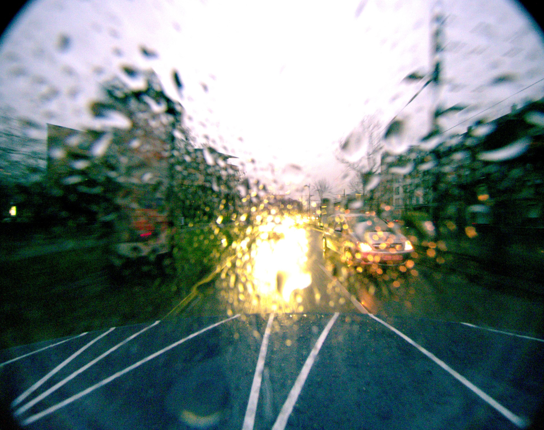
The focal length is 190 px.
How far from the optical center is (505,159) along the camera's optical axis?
4.79m

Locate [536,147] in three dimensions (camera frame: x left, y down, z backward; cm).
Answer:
(-635, -168, -461)

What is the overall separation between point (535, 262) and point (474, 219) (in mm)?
18383

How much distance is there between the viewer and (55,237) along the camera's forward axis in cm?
1085

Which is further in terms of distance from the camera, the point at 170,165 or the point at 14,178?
the point at 14,178

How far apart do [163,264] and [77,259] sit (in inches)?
171

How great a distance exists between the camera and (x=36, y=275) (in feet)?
15.4

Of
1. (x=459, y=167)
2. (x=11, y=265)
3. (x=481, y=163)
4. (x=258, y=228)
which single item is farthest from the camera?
(x=459, y=167)

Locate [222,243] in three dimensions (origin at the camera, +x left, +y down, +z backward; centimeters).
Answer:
(275, 144, -1031)

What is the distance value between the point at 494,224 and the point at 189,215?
125 feet

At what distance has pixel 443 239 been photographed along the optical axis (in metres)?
6.08

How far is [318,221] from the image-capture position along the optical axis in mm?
23321

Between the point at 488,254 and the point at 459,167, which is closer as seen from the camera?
the point at 488,254

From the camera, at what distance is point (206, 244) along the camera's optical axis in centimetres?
1010

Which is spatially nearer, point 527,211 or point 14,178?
point 14,178

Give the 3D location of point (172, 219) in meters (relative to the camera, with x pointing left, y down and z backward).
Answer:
(2.48, 0.07, -4.70)

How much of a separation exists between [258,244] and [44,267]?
8.47 metres

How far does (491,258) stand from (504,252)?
440mm

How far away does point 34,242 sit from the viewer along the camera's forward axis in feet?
31.9

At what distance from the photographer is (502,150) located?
4.80 meters

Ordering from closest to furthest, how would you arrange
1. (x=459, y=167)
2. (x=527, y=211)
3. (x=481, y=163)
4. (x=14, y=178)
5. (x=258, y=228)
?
(x=14, y=178)
(x=258, y=228)
(x=527, y=211)
(x=481, y=163)
(x=459, y=167)

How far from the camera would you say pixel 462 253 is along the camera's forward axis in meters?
5.28

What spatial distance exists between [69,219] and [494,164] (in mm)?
25402
